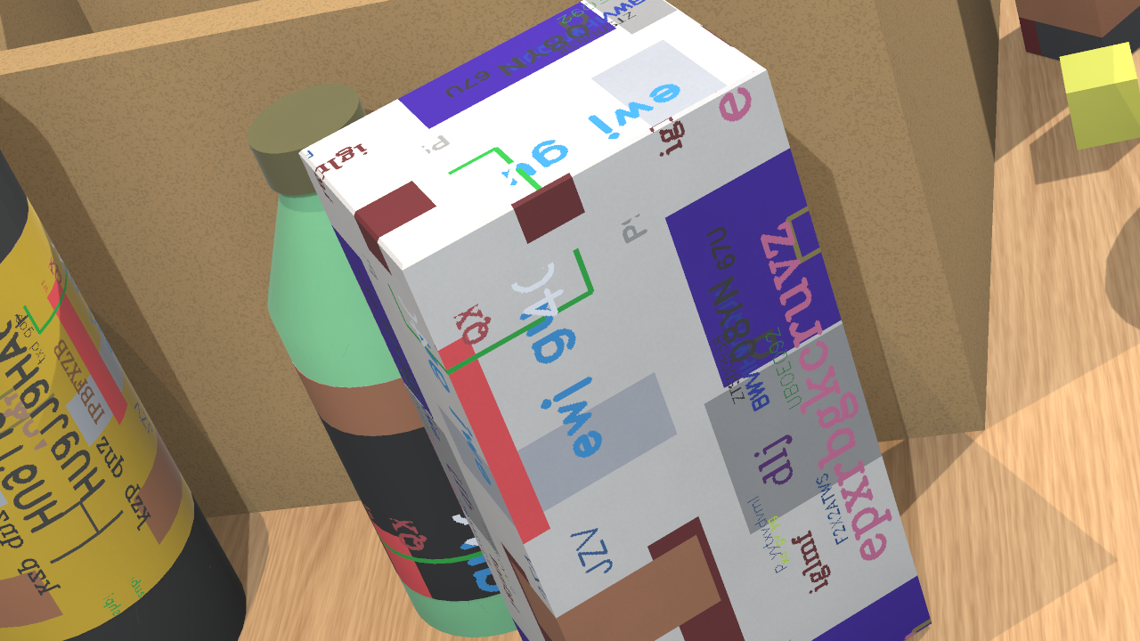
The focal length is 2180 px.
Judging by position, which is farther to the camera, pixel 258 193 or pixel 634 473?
pixel 258 193

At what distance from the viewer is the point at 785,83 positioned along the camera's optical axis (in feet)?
1.830

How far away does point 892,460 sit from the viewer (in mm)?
623

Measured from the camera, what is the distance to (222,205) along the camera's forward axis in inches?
24.23

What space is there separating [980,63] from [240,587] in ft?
0.962

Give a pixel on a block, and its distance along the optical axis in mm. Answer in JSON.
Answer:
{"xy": [1102, 95], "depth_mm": 698}

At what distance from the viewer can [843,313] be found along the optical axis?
0.603 meters

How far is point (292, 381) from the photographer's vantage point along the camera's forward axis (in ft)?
2.149

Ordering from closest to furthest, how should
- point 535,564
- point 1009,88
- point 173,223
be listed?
point 535,564 < point 173,223 < point 1009,88

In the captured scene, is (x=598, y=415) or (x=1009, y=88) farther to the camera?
(x=1009, y=88)

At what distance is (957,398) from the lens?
2.019ft

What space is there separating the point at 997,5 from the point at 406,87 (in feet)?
0.960

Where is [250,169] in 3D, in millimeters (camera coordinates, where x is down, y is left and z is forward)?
(-42, 89, 606)

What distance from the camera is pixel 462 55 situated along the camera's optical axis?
569mm

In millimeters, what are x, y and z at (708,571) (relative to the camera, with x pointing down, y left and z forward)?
(60, -33, 526)

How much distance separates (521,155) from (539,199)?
1.7cm

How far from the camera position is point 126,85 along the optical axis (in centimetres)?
59.4

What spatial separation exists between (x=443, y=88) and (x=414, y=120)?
13 mm
